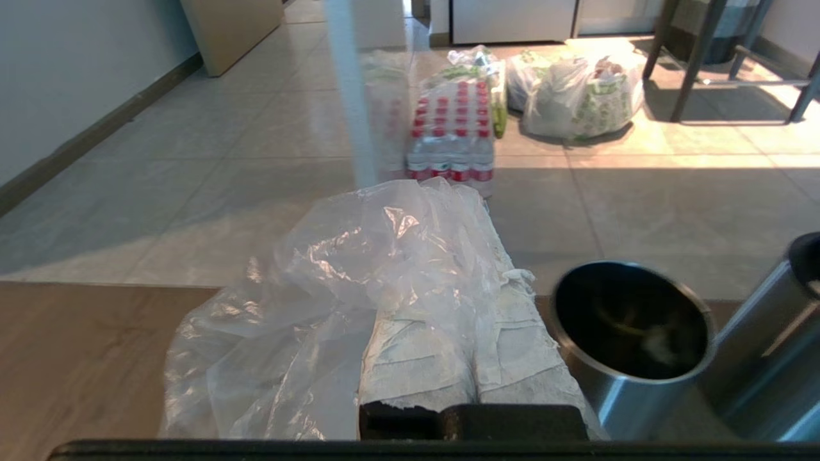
Can you estimate how wide the trash bag at 585,101 actually is? A rough figure will do.
0.3 metres
real length of the trash bag at 585,101? A rough figure will do.
0.4 metres
